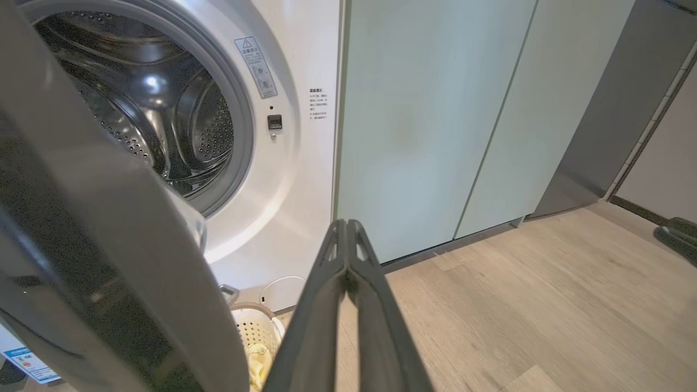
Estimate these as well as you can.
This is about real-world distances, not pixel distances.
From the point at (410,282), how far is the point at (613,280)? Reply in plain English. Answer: About 69.7 cm.
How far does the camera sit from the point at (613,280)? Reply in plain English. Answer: Roughly 83.8 cm from the viewpoint.
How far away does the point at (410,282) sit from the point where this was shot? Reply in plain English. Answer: The point at (410,282) sits about 77.5 cm away.
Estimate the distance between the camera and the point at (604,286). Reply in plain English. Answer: About 81.3 cm.
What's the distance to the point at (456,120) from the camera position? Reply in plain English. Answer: Estimated at 56.1 cm.
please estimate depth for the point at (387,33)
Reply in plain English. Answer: Around 39.4 cm.
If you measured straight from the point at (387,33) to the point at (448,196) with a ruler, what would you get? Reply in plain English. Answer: About 44.0 cm.
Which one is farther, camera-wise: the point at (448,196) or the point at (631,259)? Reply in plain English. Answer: The point at (631,259), I'd say.
